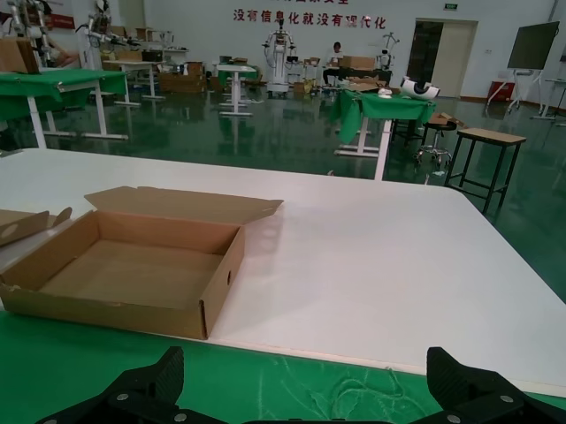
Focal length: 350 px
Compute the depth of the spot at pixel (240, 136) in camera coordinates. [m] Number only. 4.343
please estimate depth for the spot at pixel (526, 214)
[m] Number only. 2.731
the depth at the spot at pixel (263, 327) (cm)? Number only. 41.7
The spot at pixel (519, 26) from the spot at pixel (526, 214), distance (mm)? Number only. 5623
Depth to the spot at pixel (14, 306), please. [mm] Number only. 398
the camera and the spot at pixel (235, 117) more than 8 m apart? No.
